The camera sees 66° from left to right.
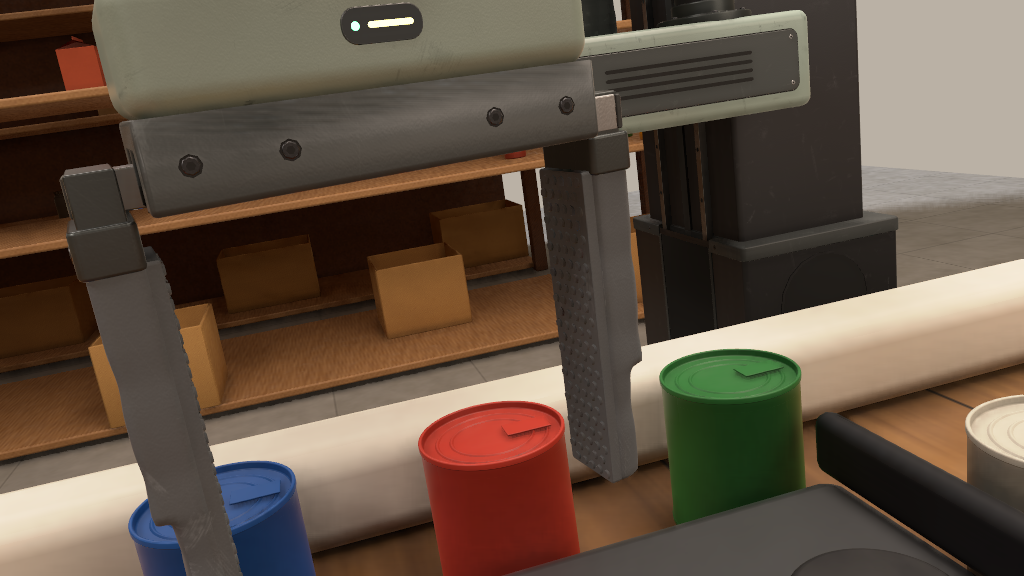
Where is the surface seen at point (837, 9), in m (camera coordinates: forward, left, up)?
(0.864, -0.355, 0.304)

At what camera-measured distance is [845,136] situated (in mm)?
899

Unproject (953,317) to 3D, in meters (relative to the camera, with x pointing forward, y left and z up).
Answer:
(0.576, -0.320, -0.021)

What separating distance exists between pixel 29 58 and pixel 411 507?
209.03 inches

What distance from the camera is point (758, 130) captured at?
0.868 metres

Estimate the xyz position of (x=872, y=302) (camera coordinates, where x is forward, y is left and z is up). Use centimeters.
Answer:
(59.3, -27.0, -1.1)

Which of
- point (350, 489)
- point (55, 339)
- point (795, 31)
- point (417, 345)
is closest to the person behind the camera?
point (350, 489)

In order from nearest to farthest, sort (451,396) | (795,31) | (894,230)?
(451,396) < (795,31) < (894,230)

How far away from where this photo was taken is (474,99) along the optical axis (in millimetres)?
191

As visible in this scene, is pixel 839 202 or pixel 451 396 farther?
pixel 839 202

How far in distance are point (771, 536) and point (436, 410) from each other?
222mm

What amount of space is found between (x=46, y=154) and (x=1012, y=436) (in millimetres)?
5527

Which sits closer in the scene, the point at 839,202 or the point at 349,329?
the point at 839,202

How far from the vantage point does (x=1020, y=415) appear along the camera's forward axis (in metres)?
0.361

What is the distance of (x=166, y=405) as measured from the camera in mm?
179

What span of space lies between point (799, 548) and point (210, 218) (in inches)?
119.06

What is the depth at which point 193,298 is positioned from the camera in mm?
5252

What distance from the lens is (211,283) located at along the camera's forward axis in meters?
5.263

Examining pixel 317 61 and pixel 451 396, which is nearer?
pixel 317 61

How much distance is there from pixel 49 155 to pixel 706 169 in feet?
16.504

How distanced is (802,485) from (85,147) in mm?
5359

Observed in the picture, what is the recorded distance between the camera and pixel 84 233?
16.5 centimetres

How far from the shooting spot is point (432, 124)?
0.612 feet
